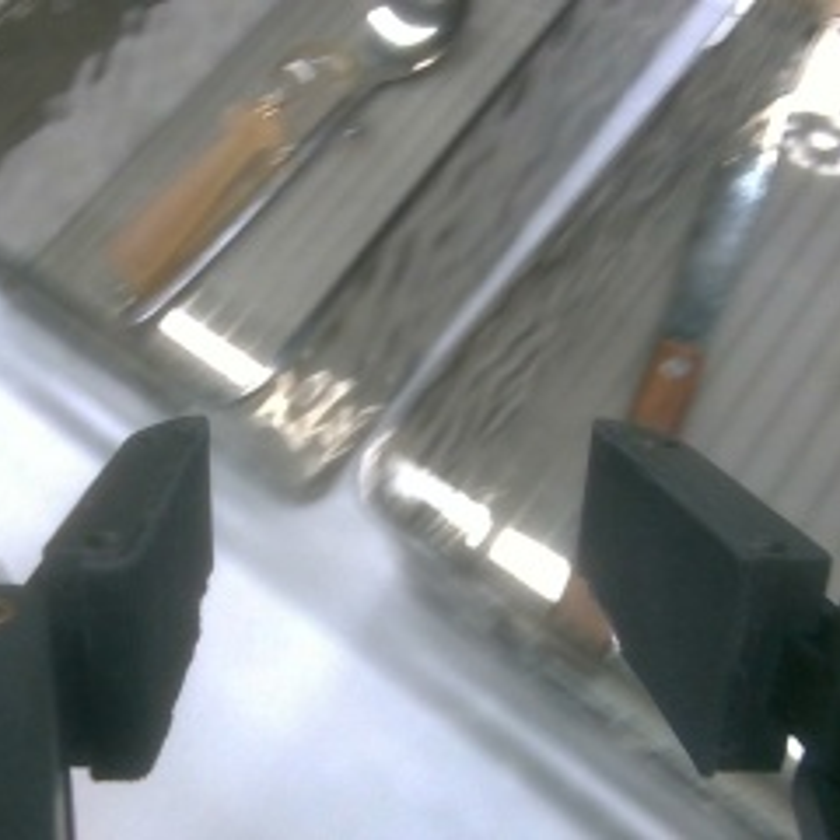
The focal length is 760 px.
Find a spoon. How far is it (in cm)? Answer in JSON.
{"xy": [173, 239], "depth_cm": 26.8}
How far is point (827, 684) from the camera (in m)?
0.066
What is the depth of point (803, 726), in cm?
6.9
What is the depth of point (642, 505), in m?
0.086
